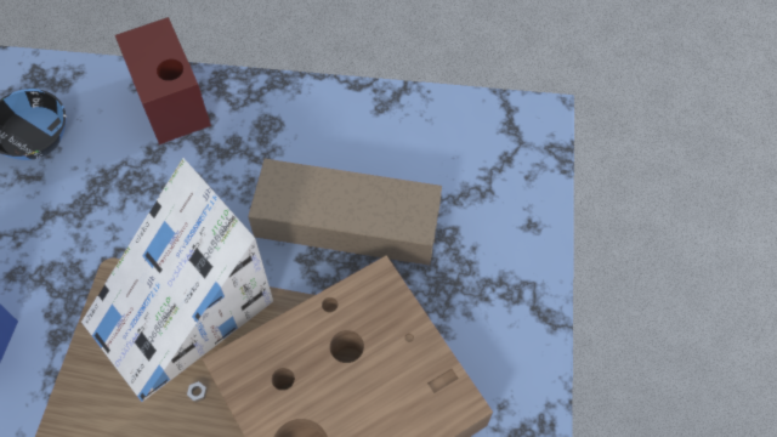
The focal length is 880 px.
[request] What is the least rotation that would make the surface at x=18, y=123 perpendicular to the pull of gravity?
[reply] About 0°
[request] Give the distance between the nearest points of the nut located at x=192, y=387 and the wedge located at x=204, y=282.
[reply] About 1.5 centimeters
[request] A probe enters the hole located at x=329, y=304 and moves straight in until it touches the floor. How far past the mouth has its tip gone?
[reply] About 1.2 centimeters
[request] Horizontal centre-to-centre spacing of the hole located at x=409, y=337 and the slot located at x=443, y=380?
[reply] About 4.1 centimeters
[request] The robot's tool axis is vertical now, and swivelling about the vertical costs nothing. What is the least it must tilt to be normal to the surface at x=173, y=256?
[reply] About 42°
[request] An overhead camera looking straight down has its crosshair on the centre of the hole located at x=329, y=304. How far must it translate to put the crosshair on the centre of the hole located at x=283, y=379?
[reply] About 6.7 centimeters
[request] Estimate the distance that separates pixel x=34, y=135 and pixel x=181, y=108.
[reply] About 14.2 centimeters
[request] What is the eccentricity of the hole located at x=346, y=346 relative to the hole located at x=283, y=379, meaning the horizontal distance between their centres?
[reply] About 5.2 centimeters
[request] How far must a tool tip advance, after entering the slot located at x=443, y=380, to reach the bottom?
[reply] About 0.4 centimeters
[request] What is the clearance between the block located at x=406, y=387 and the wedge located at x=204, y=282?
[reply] About 1.8 centimeters
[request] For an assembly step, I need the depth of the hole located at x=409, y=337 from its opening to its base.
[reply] About 0.3 centimeters
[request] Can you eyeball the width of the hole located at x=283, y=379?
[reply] About 1.7 centimeters
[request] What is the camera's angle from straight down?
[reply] About 27°
